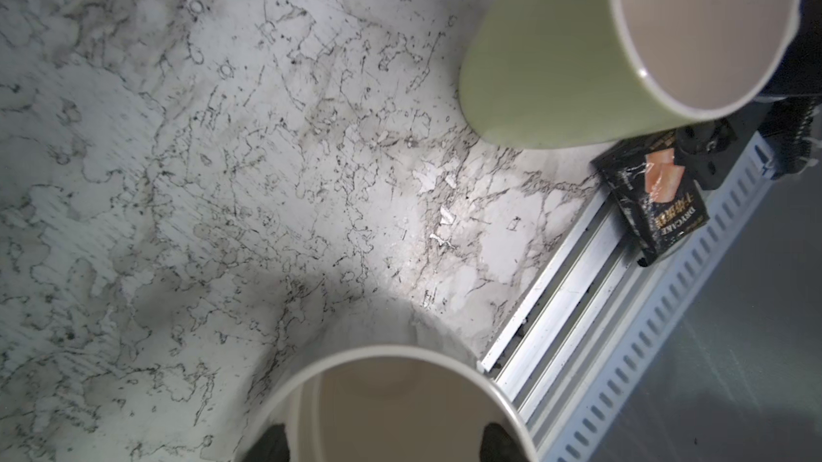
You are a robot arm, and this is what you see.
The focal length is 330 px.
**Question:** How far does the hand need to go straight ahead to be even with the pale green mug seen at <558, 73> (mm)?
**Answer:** It's 60 mm.

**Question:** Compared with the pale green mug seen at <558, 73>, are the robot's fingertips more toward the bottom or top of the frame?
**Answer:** The robot's fingertips are nearer the bottom of the frame than the pale green mug seen at <558, 73>.

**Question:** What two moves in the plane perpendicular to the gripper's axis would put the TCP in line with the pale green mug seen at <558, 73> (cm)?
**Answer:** Aligning the claw with the pale green mug seen at <558, 73> in the tool frame takes 6 cm right and 9 cm up.

